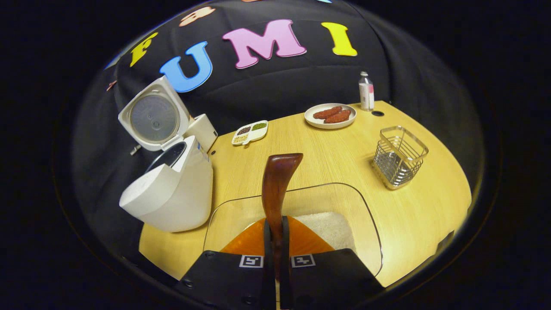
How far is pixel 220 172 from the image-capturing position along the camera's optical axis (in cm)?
42.6

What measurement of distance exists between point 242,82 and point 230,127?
0.305 metres

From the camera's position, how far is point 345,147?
344 mm

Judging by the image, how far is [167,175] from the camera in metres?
0.182

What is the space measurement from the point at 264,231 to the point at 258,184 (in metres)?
0.233

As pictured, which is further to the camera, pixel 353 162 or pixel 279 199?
pixel 353 162

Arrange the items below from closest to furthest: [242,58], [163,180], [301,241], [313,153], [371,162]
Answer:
[301,241] → [163,180] → [371,162] → [313,153] → [242,58]

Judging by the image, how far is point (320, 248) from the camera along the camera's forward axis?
0.072m

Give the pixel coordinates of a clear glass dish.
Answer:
(361, 202)

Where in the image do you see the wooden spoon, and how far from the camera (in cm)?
(277, 189), 9.8 cm

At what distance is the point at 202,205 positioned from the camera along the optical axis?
0.248m

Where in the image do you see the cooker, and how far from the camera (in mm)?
[172, 185], 188 mm

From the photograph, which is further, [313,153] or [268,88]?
[268,88]

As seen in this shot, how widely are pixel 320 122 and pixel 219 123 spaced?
1.842 feet

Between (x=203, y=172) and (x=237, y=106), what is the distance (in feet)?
1.657

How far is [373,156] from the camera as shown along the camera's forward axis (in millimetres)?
283

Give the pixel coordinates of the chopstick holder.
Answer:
(399, 157)

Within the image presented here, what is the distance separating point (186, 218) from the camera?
21.5cm

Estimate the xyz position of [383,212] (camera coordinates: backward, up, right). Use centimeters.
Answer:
(-17.3, -11.2, 19.6)

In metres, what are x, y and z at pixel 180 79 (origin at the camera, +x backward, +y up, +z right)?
(-0.477, 0.485, -0.514)

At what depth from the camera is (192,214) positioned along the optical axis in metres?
0.224
